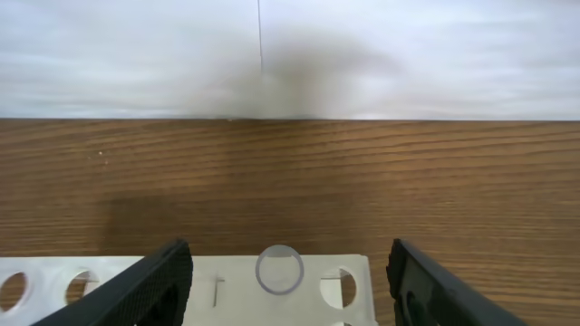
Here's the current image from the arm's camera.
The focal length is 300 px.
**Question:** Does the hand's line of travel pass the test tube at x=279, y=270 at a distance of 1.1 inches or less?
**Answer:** No.

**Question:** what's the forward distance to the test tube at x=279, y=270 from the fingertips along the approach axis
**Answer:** 3 centimetres.

